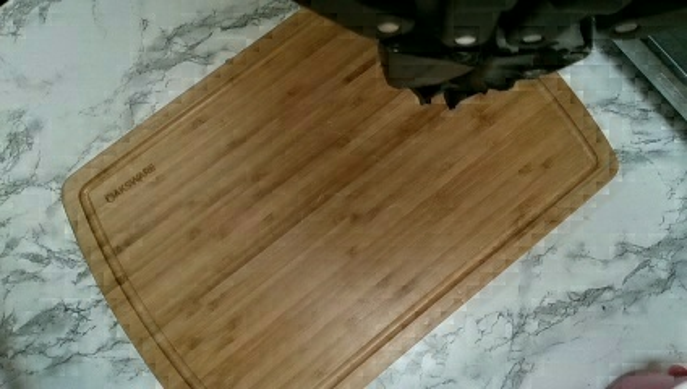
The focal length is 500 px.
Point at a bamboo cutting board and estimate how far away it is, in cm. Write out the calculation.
Position in the image: (324, 219)
Endpoints: (235, 56), (432, 328)
Span in the image = √((432 − 235)² + (328 − 56)²) = 336 px
True span ≈ 29.6 cm
Distance from the camera = focal length × true span / span in the image = 500 × 29.6 / 336 = 44.0 cm
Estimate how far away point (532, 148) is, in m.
0.432
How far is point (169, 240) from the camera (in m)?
0.425
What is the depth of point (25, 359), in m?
0.413
